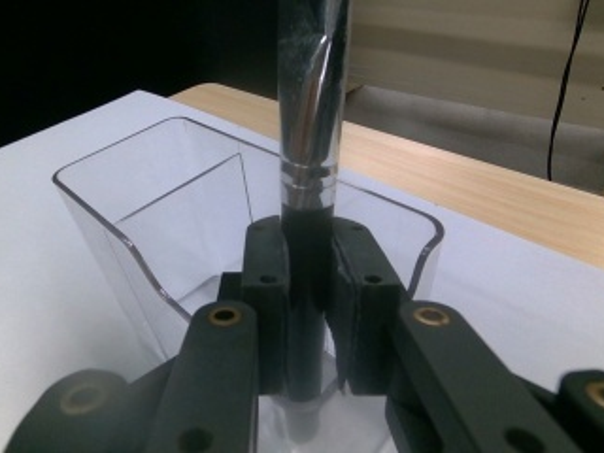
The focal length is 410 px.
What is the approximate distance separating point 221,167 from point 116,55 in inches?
30.81

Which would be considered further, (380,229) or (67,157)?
(67,157)

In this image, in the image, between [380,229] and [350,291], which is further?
[380,229]

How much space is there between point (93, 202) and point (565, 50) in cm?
128.4

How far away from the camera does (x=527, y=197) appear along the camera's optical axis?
0.313 m

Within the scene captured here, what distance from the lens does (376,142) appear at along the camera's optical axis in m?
0.390

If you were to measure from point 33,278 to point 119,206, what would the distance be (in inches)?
5.09

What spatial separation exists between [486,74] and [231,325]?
1.385m

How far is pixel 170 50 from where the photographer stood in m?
0.871

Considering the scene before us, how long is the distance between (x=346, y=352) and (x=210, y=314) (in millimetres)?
28

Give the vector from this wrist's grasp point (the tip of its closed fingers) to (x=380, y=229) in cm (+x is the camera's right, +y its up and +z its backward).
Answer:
(2.3, 0.5, -0.9)

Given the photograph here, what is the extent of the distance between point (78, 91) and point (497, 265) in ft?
2.623

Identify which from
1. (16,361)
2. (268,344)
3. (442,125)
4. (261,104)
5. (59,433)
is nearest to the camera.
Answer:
(59,433)

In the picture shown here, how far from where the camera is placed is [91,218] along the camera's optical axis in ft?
0.421

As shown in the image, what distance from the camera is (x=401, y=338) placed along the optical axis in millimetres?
68

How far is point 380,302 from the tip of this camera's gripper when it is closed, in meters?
0.042

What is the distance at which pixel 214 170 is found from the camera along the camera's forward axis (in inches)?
5.94

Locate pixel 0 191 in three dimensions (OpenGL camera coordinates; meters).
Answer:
(-0.259, 0.030, -0.331)

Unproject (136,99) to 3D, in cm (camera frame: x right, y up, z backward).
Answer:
(-19.6, 15.1, -46.9)

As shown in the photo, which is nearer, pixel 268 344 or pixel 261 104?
pixel 268 344

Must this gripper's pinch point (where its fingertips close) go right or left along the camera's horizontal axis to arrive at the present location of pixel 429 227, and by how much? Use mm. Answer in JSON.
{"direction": "right", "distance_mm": 34}

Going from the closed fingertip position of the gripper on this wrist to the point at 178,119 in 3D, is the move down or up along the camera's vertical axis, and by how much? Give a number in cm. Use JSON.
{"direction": "up", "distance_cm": 5.3}

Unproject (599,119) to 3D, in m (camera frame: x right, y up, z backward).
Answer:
(0.787, 0.284, -1.149)

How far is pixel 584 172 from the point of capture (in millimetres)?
1379

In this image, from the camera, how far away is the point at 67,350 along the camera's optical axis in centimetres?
20.4

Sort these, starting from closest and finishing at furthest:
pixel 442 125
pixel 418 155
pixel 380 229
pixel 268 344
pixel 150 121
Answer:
pixel 268 344, pixel 380 229, pixel 418 155, pixel 150 121, pixel 442 125

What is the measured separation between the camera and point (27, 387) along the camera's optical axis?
18.8 cm
